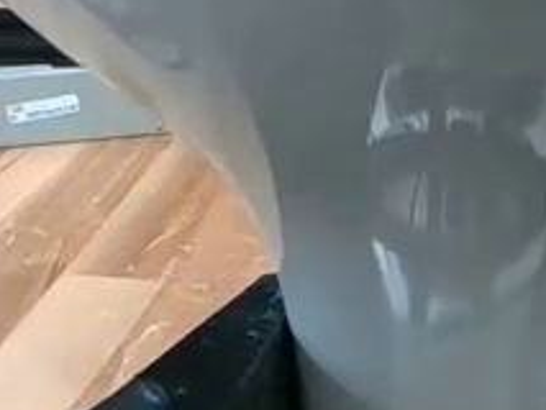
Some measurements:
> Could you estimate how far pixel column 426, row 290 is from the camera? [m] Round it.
0.07 m
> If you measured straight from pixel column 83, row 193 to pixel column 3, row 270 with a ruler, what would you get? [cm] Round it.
7 cm
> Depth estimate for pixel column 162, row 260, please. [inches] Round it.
14 in
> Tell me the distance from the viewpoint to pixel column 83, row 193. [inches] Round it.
16 in
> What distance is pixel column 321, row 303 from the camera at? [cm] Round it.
8 cm
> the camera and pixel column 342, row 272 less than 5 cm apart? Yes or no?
no
